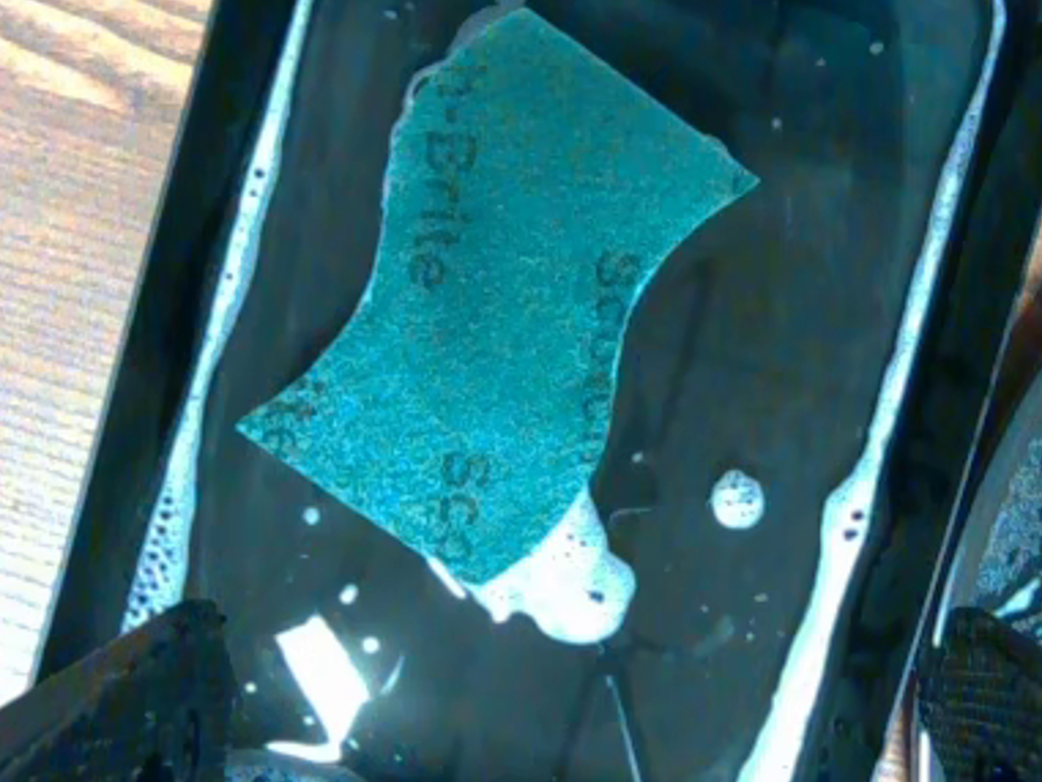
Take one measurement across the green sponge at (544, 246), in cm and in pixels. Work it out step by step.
True size ≈ 11.5 cm
Edges: (394, 534), (630, 83)
Size in the image = sqrt((630 - 394)^2 + (534 - 83)^2) = 509 px
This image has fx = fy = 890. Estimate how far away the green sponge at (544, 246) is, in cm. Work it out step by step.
Distance = focal length * true size / size in the image = 890 * 11.5 / 509 = 20.1 cm
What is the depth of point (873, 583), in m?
0.230
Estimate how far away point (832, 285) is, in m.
0.235
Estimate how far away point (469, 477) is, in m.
0.202
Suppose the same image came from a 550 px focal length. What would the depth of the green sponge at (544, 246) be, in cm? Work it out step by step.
Distance = focal length * true size / size in the image = 550 * 11.5 / 509 = 12.4 cm
